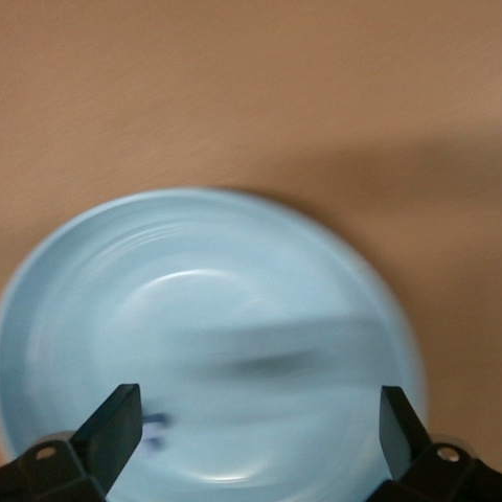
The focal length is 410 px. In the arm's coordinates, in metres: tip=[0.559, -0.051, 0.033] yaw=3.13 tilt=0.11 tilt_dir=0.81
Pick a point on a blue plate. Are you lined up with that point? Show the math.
Blue plate: at (259, 337)
Spot straight below the gripper: (270, 369)
Gap right in the picture ≈ -0.004 m
Gap up in the picture ≈ 0.017 m
Picture right, in the arm's axes = (cos(yaw), sin(yaw)) = (cos(3.13), sin(3.13)) = (-1.000, 0.012)
Picture up, in the arm's axes = (-sin(yaw), cos(yaw)) = (-0.012, -1.000)
Move = gap right × picture right + gap up × picture up = -0.004 × (-1.000, 0.012) + 0.017 × (-0.012, -1.000) = (0.004, -0.017) m
New position = tip + move = (0.559, -0.051) + (0.004, -0.017) = (0.563, -0.068) m
Length of the move = √(0.004² + (-0.017)²) = 0.017 m
Lined up (within 0.02 m)? 0.017 < 0.02, so yes
